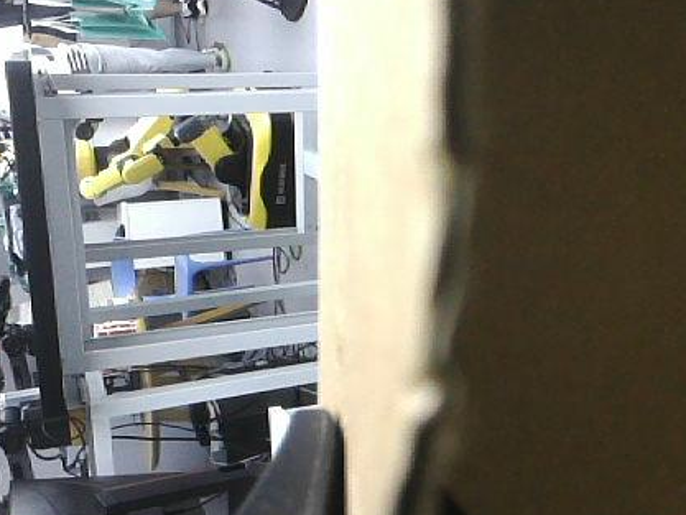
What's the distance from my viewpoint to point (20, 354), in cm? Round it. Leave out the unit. 218
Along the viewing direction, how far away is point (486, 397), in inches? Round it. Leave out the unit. 4
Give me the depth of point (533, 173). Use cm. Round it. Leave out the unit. 9
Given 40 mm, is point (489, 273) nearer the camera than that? No
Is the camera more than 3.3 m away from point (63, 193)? No
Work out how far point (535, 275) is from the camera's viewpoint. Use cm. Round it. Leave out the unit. 9
